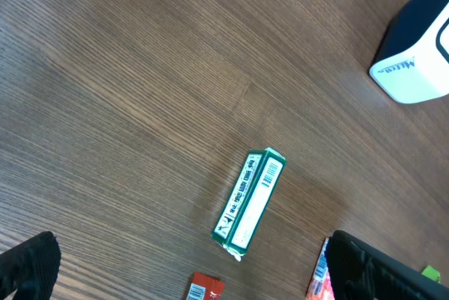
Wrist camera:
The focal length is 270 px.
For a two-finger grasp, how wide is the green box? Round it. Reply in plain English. It measures about 4 cm.
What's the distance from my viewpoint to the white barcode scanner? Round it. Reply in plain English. It's 31 cm away.
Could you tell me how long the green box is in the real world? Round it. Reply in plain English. Roughly 10 cm at its longest.
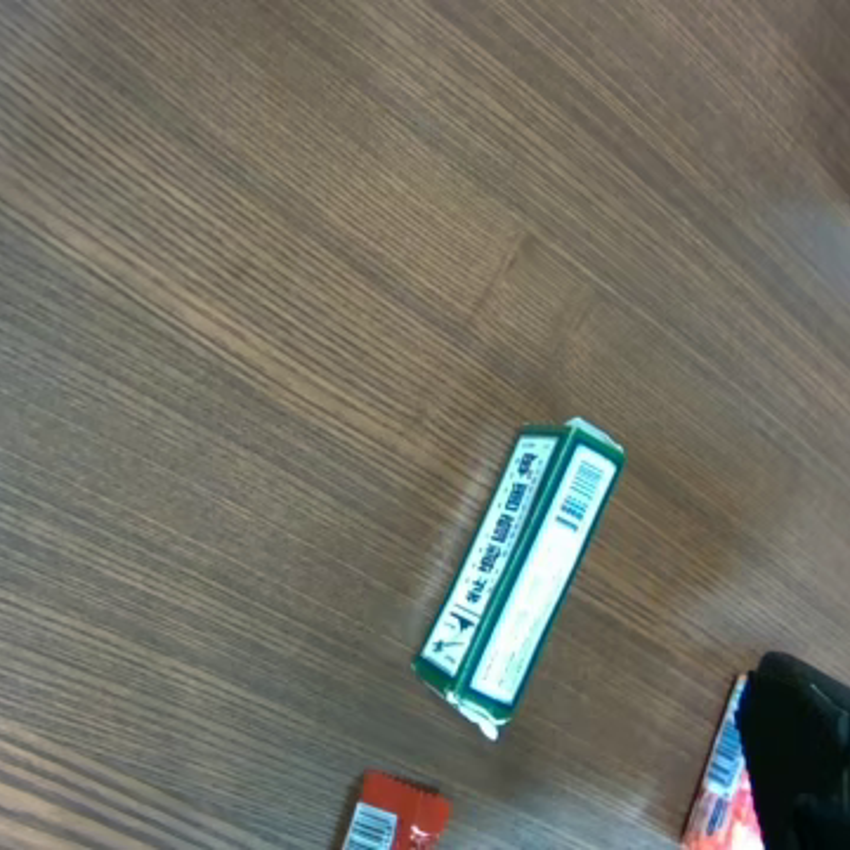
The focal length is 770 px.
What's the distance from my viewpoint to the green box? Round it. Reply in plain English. It's 24 cm away.
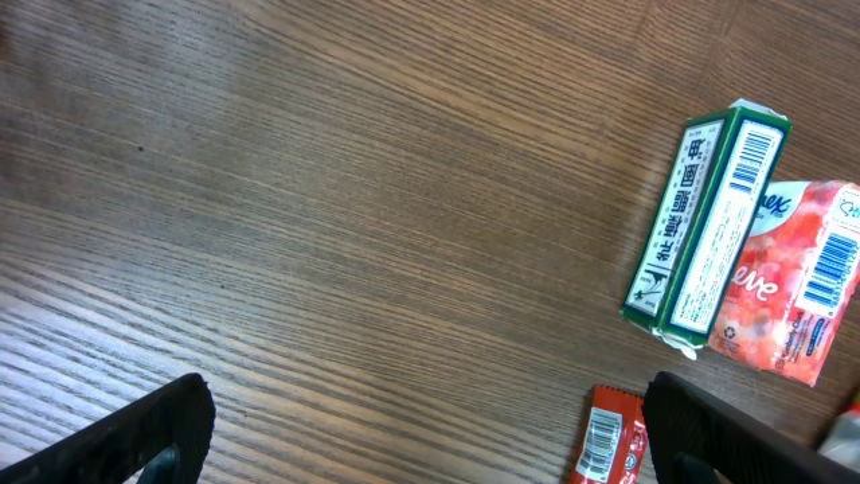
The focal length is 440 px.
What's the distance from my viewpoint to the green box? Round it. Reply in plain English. It's 17 cm away.
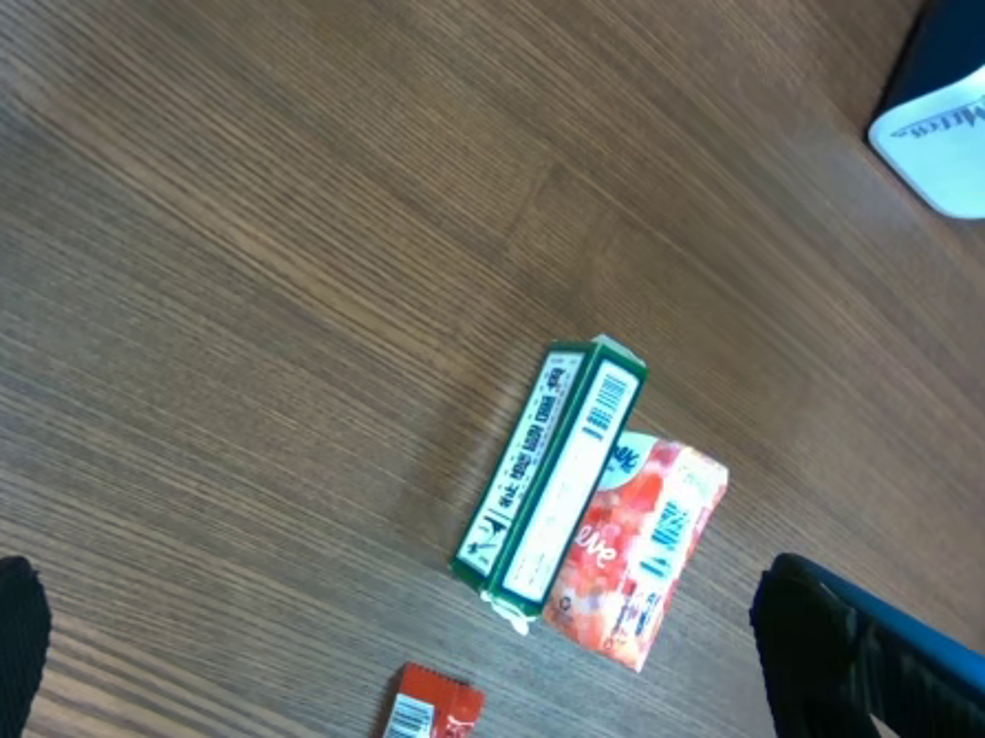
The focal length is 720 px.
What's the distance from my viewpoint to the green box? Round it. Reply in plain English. It's 24 cm away.
